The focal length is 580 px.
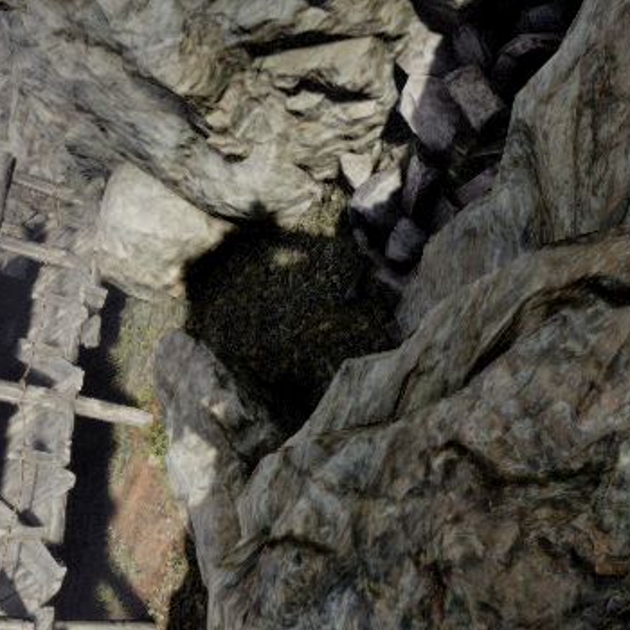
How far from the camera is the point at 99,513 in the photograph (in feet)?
49.7

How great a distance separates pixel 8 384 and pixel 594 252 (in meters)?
13.2

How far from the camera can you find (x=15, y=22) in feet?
46.3

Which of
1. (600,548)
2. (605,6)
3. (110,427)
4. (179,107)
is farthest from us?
(110,427)

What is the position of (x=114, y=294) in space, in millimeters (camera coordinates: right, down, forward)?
(-5811, -631, 18172)

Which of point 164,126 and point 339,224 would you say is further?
point 164,126

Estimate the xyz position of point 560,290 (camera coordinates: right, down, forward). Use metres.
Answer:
(0.95, -0.10, 2.11)

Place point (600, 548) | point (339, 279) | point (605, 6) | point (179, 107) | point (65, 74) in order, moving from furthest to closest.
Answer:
1. point (65, 74)
2. point (179, 107)
3. point (339, 279)
4. point (605, 6)
5. point (600, 548)

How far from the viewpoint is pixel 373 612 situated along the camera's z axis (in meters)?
2.10

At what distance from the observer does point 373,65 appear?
1007 centimetres

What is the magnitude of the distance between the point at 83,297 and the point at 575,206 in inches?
542

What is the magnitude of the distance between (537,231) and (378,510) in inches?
116

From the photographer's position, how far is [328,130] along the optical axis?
1124 cm

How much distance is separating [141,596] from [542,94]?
12892mm

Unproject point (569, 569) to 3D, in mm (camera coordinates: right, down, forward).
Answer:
(779, 775, 1664)

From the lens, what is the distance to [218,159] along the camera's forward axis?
12549 mm

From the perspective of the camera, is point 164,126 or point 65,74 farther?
point 65,74

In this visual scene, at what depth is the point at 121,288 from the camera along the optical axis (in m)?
16.6

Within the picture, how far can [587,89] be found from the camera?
11.7 feet

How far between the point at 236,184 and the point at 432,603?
1135cm

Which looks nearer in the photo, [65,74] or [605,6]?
[605,6]

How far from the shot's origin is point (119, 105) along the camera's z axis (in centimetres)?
1324

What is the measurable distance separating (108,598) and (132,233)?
27.2 ft
